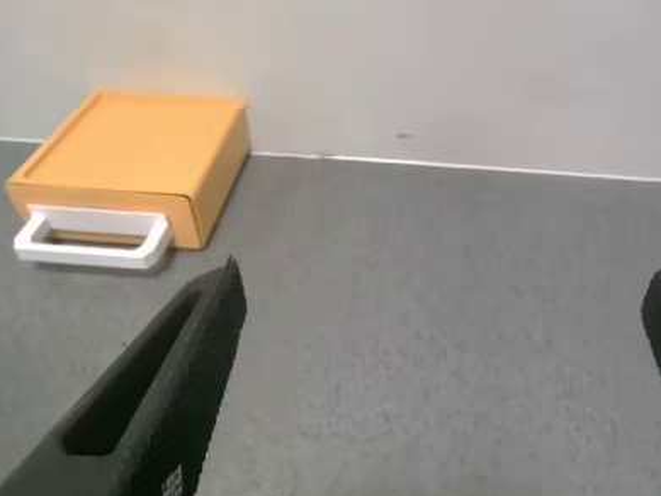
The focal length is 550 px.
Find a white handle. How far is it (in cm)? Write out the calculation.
Pixel: (68, 219)
Edge pixels: (20, 232), (169, 242)
Apparent size = √((169 - 20)² + (242 - 232)²) = 149 px
Physical size ≈ 15.3 cm
Depth = focal length × physical size / apparent size = 550 × 15.3 / 149 = 56.5 cm
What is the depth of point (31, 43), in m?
0.678
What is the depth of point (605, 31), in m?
0.625
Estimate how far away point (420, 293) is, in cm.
58.4
